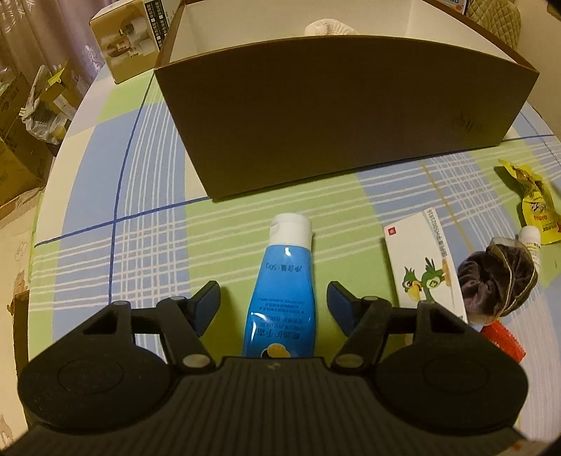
What distance is there between the spot at pixel 143,260 and the spot at pixel 470,256 (cm)? A rough figure will do. Don't use digits. Answer: twenty-five centimetres
How far away does the spot at pixel 143,260 sit from the point where this was shot (cm)? A rough figure will do. Don't use digits. Answer: nineteen centimetres
What's the camera depth reading for the spot at pixel 470,256 (cm)? A rough figure will do. Don't use digits. Answer: fifteen centimetres
